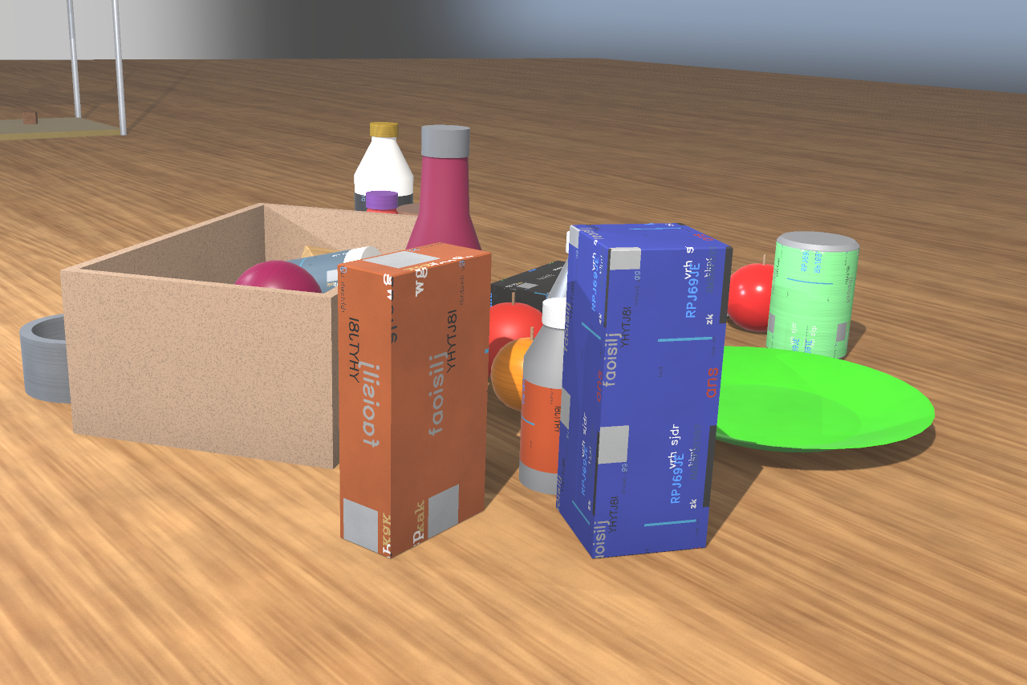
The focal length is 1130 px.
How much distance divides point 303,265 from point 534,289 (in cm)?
31.1

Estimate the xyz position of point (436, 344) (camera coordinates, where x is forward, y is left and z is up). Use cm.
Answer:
(63.9, 4.3, -0.1)

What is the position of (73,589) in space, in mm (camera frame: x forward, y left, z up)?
(601, 234, -131)

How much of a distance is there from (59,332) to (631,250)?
0.543 metres

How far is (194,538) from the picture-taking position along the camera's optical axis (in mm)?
661

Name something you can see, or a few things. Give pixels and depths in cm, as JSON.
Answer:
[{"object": "box", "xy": [412, 393], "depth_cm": 63.1}]

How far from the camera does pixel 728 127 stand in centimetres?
311.0

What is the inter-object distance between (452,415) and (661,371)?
12.6cm

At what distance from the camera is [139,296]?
76.7 cm

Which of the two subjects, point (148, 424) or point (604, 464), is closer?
point (604, 464)

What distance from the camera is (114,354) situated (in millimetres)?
784

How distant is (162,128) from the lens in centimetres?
262.8

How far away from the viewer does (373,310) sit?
24.05 inches

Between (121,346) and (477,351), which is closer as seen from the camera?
(477,351)

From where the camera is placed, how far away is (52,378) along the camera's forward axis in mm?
865

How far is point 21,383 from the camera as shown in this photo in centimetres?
91.0

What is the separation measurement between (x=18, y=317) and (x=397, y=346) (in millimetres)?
634

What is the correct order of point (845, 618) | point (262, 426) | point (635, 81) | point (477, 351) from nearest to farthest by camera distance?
point (845, 618) < point (477, 351) < point (262, 426) < point (635, 81)
